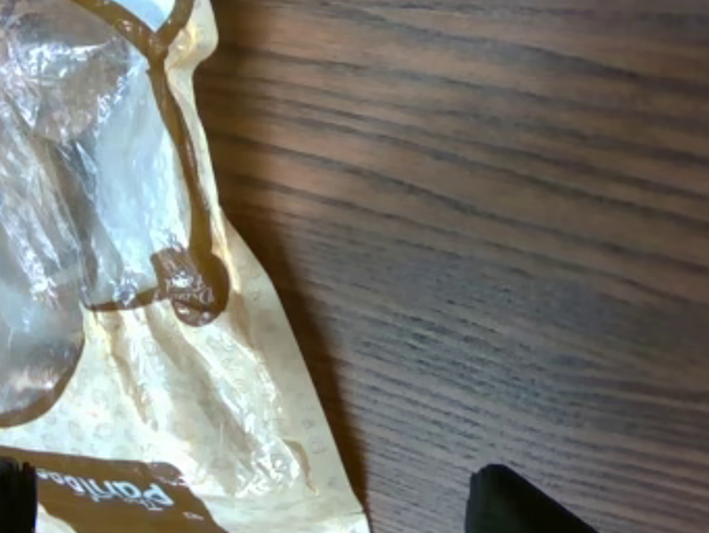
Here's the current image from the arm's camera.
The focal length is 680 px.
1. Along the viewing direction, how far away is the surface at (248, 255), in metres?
0.166 m
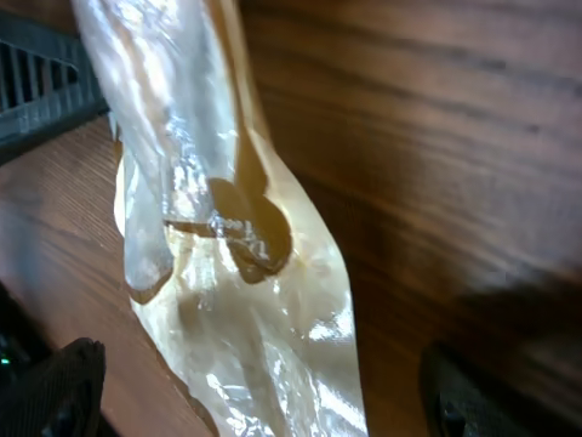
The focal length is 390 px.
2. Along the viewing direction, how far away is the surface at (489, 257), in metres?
0.086 m
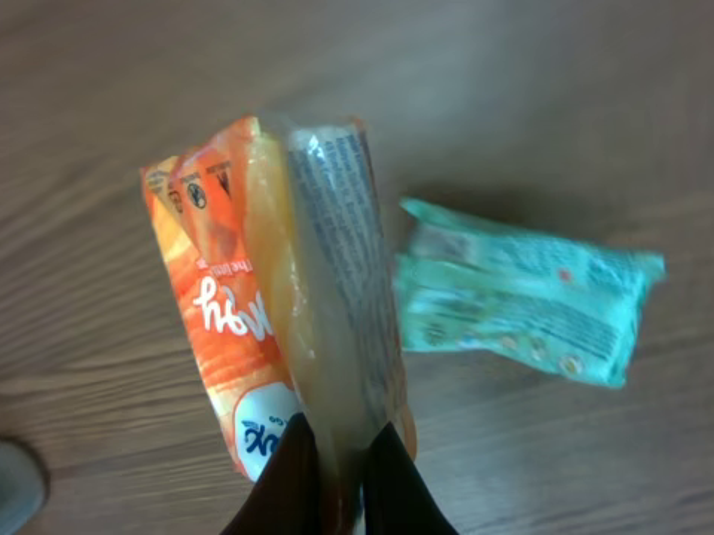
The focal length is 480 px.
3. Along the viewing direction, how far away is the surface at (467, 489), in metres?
0.294 m
